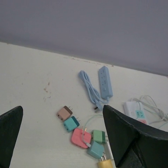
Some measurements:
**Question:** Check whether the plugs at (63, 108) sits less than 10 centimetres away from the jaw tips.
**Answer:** Nope

